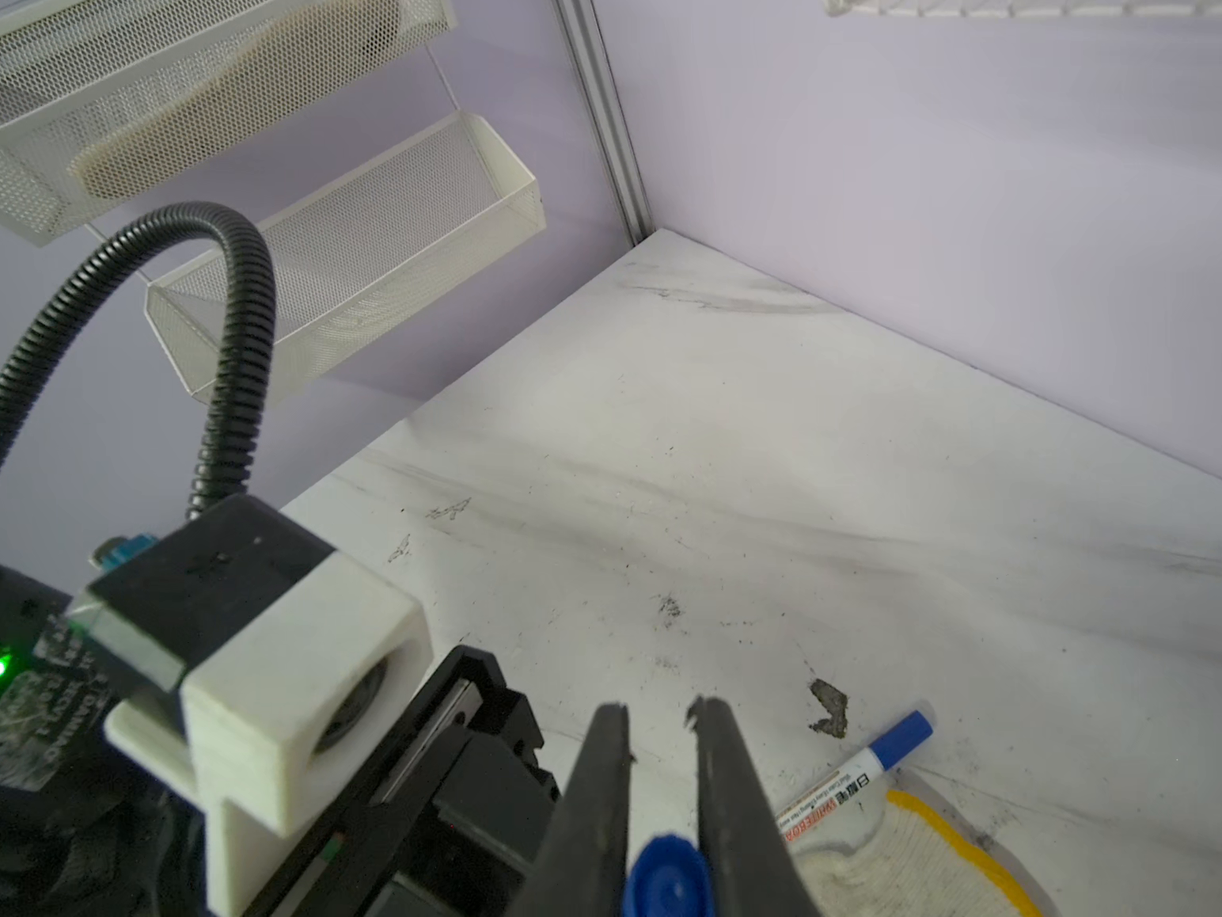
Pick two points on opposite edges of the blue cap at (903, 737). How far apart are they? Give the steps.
True size ≈ 3.4 cm
Opposite edges: (877, 758), (927, 720)
Size in the image = √((927 − 877)² + (758 − 720)²) = 63 px
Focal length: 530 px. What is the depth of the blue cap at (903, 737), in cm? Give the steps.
Distance = focal length × true size / size in the image = 530 × 3.4 / 63 = 28.6 cm
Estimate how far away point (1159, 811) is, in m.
0.255
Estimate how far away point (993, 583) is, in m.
0.337
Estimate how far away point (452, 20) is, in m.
0.422
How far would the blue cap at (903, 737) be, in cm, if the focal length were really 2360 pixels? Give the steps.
Distance = focal length × true size / size in the image = 2360 × 3.4 / 63 = 127.4 cm
